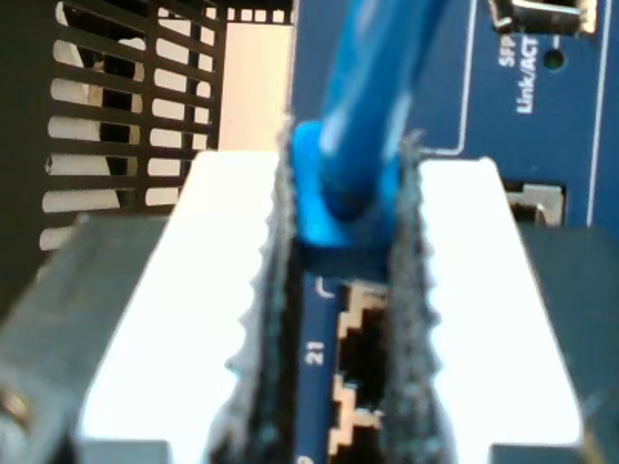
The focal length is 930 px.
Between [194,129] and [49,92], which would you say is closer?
[49,92]

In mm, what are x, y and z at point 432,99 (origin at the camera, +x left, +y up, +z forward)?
(-15, 16, 112)

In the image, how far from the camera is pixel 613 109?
0.351 ft

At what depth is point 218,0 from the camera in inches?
21.33

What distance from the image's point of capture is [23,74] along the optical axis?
0.350m

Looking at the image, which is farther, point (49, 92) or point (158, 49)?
point (158, 49)

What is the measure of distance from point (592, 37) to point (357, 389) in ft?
0.168

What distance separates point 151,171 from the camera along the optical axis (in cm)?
47.4

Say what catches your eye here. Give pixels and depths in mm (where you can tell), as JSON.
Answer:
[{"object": "ports", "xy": [367, 352], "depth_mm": 117}, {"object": "blue plug", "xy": [335, 205]}]

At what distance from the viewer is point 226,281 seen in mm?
84

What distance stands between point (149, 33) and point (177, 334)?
393 millimetres

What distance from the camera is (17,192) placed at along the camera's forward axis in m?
0.356

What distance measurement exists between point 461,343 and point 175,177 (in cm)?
44.5

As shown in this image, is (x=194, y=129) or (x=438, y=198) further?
(x=194, y=129)

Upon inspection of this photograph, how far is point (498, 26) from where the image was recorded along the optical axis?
0.110 metres

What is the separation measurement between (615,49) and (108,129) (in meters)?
0.339

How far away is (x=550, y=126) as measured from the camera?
0.109m

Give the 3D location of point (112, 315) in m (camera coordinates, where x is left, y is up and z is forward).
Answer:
(0.016, -0.007, 0.079)
